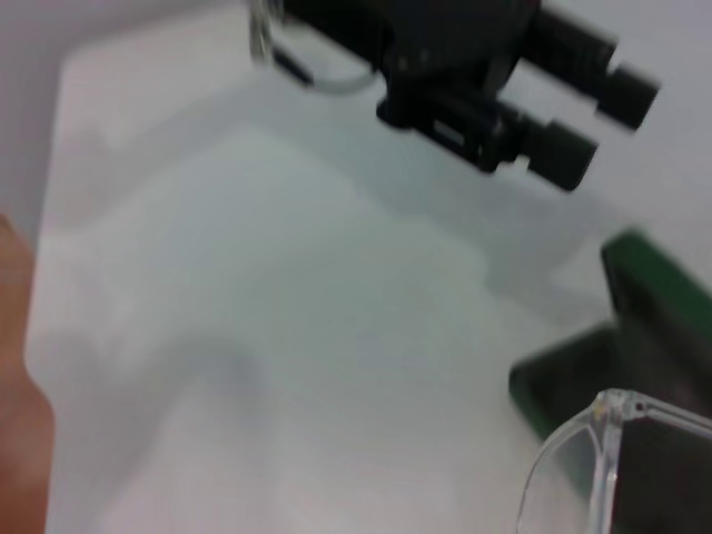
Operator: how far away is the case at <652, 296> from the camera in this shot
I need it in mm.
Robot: 285 mm
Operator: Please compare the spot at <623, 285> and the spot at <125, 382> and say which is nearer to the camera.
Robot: the spot at <623, 285>
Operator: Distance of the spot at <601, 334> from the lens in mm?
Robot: 342 mm
